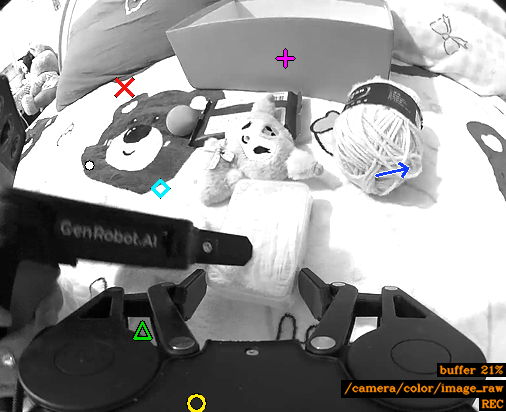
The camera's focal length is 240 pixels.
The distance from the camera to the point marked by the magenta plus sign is 235 millimetres.
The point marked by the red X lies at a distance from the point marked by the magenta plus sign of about 385 millimetres.
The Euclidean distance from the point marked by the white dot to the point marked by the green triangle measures 272 millimetres.
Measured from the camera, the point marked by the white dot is 297 millimetres away.
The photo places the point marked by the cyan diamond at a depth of 240 millimetres.
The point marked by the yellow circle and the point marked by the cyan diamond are 228 millimetres apart.
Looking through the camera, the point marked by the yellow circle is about 36 millimetres away.
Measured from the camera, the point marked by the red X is 429 millimetres away.
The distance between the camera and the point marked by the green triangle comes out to 146 millimetres.
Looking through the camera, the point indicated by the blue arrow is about 139 millimetres away.
